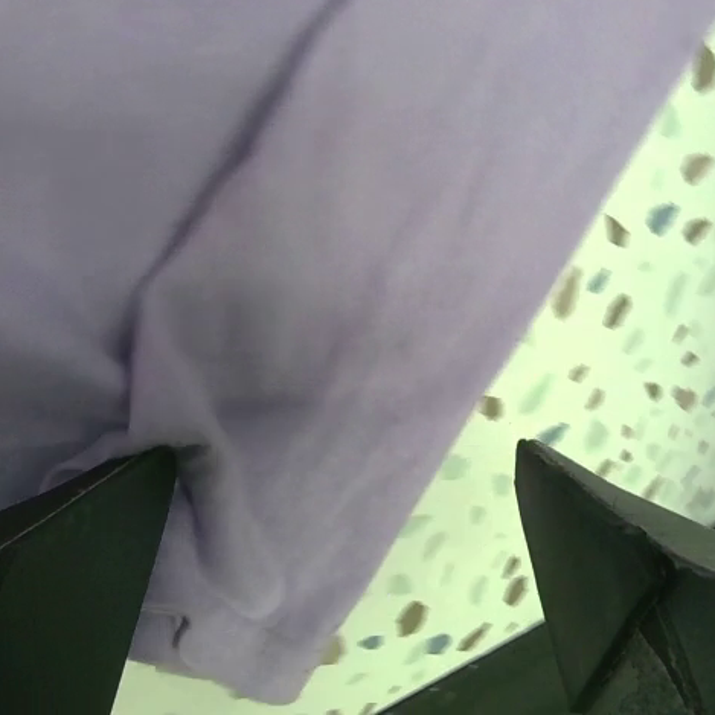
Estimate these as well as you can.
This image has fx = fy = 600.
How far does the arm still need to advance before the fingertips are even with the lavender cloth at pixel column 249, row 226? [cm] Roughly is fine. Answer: 3cm
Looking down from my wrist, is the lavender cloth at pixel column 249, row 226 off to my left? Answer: yes
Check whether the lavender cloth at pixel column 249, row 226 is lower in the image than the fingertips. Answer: no
